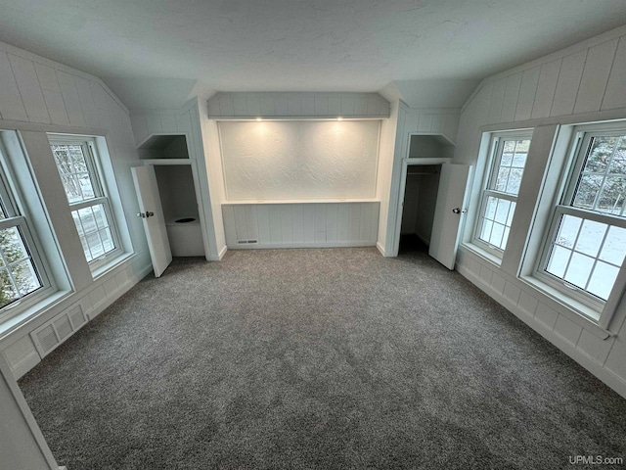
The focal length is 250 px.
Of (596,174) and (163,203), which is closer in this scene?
(596,174)

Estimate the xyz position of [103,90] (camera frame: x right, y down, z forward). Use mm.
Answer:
(-2237, -1538, 2652)

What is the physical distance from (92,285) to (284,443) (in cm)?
240

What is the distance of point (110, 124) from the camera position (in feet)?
9.05

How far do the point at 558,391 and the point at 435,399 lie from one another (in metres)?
0.86

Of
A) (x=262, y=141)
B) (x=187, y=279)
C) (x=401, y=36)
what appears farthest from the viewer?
(x=262, y=141)

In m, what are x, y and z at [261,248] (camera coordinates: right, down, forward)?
(-0.87, 0.22, 4.20)

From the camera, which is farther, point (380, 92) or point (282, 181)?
point (282, 181)

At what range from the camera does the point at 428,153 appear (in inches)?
155

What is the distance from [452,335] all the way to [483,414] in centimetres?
73

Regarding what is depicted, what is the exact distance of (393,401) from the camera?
1630mm

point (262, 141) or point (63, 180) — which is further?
point (262, 141)

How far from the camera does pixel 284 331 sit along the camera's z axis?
2.29 m

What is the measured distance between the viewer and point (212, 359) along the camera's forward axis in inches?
77.9

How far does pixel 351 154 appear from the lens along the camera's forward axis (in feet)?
13.0

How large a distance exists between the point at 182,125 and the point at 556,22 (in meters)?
3.56

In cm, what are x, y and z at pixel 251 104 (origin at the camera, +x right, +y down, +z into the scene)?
(-83, -177, 338)

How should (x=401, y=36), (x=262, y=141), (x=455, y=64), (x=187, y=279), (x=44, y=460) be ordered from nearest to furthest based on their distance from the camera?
(x=44, y=460) < (x=401, y=36) < (x=455, y=64) < (x=187, y=279) < (x=262, y=141)

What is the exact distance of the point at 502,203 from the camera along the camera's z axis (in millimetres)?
2807

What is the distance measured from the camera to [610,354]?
5.66 ft

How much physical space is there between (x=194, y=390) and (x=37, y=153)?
2217 millimetres

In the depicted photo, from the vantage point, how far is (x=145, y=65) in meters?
2.24

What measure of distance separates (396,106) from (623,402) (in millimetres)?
3350
